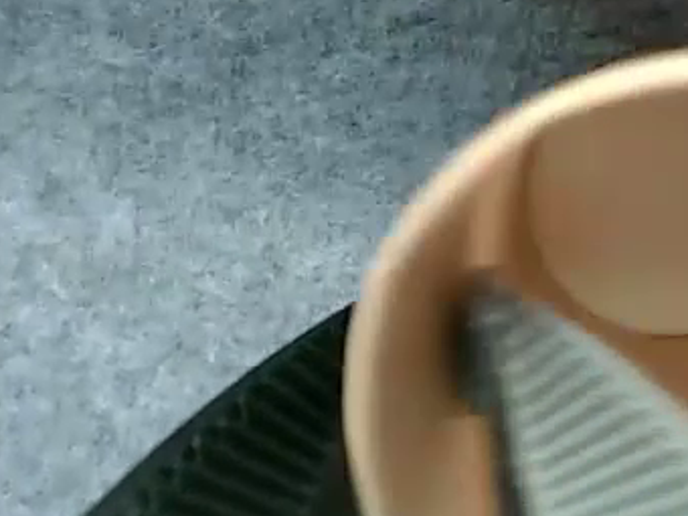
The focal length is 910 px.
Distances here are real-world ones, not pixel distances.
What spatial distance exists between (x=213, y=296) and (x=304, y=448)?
8.4 centimetres

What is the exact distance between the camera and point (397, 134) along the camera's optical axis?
6.58 inches

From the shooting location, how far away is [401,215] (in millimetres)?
172

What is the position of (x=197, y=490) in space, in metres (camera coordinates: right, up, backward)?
(-0.014, -0.023, -0.097)

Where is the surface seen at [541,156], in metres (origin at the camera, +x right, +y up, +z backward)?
(0.035, 0.018, -0.160)

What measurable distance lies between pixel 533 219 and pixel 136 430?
92 millimetres

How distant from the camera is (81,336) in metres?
0.192

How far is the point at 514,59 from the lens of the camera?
6.25 inches

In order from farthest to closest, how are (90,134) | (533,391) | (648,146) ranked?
(90,134), (648,146), (533,391)

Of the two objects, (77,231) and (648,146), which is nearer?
(648,146)

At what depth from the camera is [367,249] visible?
175mm

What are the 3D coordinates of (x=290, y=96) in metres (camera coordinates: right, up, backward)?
(-0.010, 0.030, -0.168)

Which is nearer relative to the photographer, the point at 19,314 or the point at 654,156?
the point at 654,156

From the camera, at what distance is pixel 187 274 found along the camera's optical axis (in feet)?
0.601

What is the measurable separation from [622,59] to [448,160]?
0.119 feet

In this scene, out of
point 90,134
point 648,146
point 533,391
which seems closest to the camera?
point 533,391

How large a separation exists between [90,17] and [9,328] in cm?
6.5

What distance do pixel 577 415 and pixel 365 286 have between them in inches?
3.24

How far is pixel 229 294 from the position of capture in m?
0.183

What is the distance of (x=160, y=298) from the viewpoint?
186 millimetres

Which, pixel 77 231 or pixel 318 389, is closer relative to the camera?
pixel 318 389

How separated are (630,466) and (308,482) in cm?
3.3

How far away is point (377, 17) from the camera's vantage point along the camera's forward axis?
161 mm
